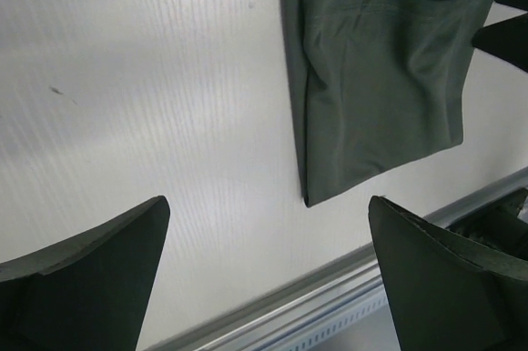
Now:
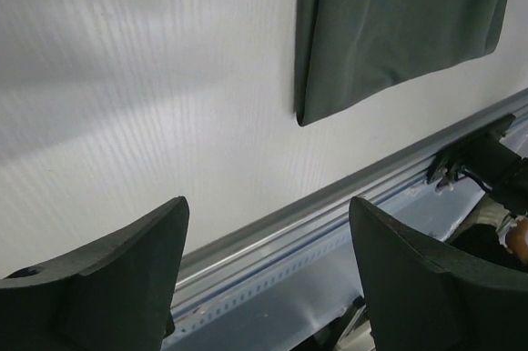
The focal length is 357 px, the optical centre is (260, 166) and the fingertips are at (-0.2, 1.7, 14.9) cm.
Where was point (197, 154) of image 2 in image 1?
[231, 229]
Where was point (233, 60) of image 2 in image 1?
[252, 164]
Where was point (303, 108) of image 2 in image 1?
[307, 194]
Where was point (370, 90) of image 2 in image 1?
[361, 178]
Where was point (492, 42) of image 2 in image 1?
[457, 136]
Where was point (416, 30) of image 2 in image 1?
[388, 134]
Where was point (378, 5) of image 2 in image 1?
[353, 123]
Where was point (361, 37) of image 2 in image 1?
[345, 144]
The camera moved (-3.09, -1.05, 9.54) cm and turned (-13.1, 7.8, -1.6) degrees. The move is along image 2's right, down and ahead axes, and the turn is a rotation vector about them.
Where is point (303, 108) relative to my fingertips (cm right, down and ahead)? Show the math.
In image 1: (307, 194)
Lens distortion: small
Without the rotation = (307, 194) rotated by (13.1, -7.8, 1.6) degrees = (258, 113)
Disparity in x = 258 - 303 = -45 px
Pixels from centre = 258 - 260 = -2 px
Depth = (focal length × move right - pixels from centre × move ahead) / disparity = (357 × (-3.09) - (-2) × 9.54) / (-45) = (-1103.13 - (-19.08)) / (-45) = -1084.05 / (-45) = 24.1 cm
Right of the camera = (x - centre x) × depth / focal length = (303 - 260) × 24.1 / 357 = 2.9 cm
Down from the camera = (y - centre y) × depth / focal length = (108 - 166) × 24.1 / 357 = -3.9 cm
From the fingertips = (right, down, depth) - fingertips = (2.9, -3.9, 24.1) - (-0.2, 1.7, 14.9) = (3.1, -5.6, 9.2) cm
Between the fingers? no
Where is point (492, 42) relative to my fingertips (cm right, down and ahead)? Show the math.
In image 1: (457, 136)
Lens distortion: small
Without the rotation = (457, 136) rotated by (13.1, -7.8, 1.6) degrees = (406, 60)
Disparity in x = 406 - 492 = -86 px
Pixels from centre = 406 - 260 = 146 px
Depth = (focal length × move right - pixels from centre × move ahead) / disparity = (357 × (-3.09) - 146 × 9.54) / (-86) = (-1103.13 - 1392.84) / (-86) = -2495.97 / (-86) = 29.0 cm
Right of the camera ≈ 19.6 cm
Down from the camera ≈ -10.5 cm
From the fingertips = (right, down, depth) - fingertips = (19.6, -10.5, 29.0) - (-0.2, 1.7, 14.9) = (19.8, -12.2, 14.1) cm
Between the fingers? no
